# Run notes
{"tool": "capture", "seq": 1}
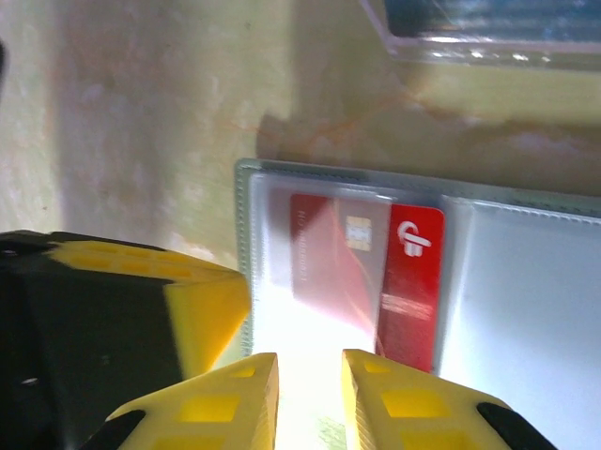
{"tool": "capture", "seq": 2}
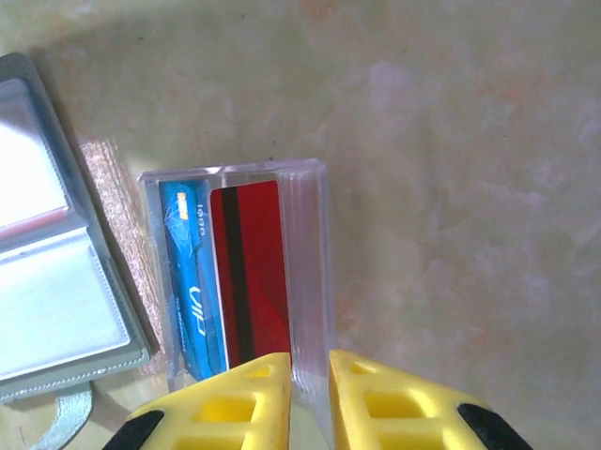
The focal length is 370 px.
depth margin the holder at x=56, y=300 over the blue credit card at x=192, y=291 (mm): 32
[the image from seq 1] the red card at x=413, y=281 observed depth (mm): 114
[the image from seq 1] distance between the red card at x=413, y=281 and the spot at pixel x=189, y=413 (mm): 74
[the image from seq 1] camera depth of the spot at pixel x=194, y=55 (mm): 160
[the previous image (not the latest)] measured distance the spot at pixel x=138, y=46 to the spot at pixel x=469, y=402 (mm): 204
